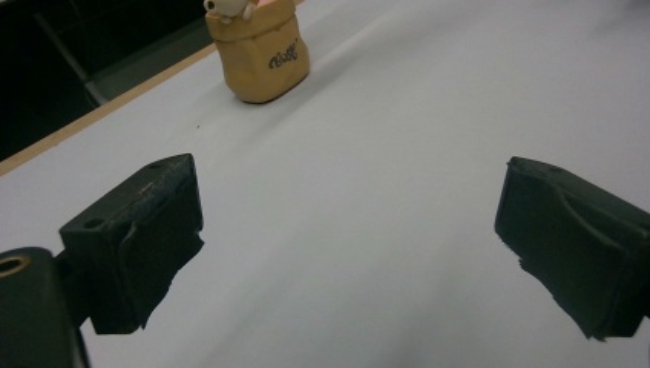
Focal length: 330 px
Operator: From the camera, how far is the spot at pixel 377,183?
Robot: 20.5 cm
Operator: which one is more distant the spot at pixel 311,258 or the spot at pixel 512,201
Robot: The spot at pixel 311,258
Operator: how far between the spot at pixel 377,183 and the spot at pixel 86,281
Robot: 16.2 cm
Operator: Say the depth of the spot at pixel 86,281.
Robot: 6.6 cm
